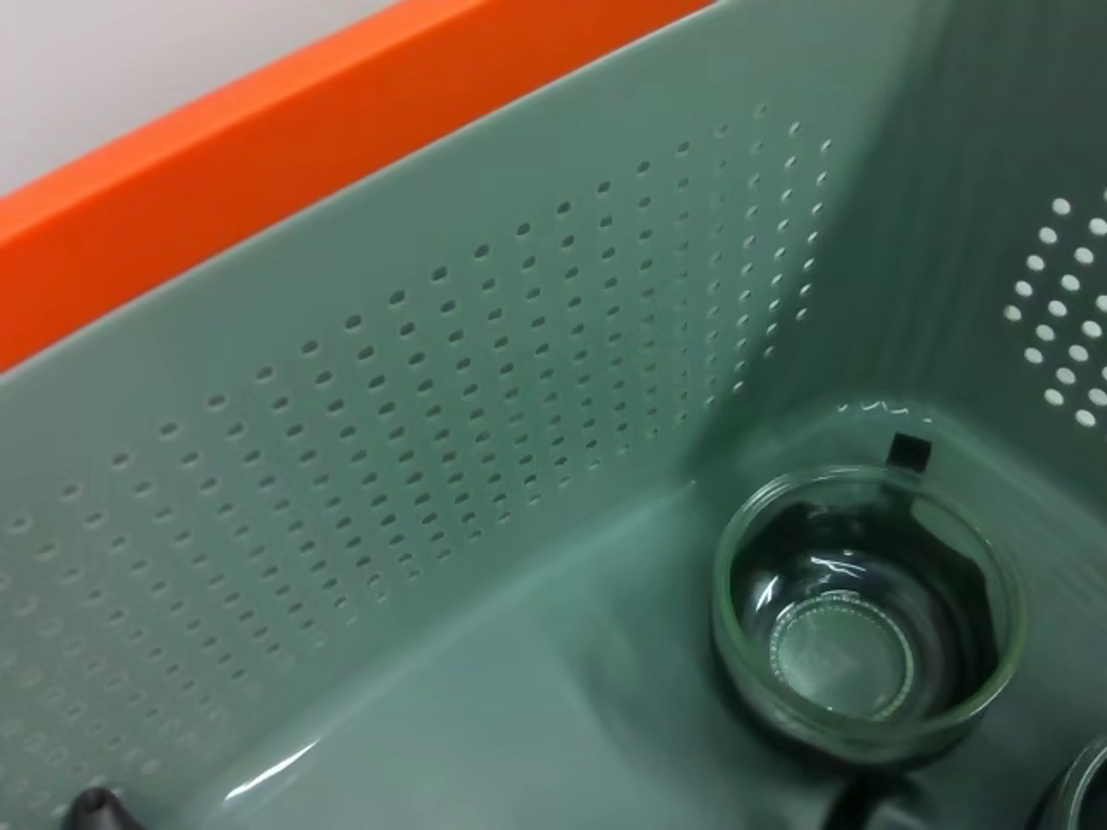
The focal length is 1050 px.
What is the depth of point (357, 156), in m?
0.181
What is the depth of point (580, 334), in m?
0.252
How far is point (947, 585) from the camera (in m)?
0.286
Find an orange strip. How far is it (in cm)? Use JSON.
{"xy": [260, 156], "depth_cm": 17.0}
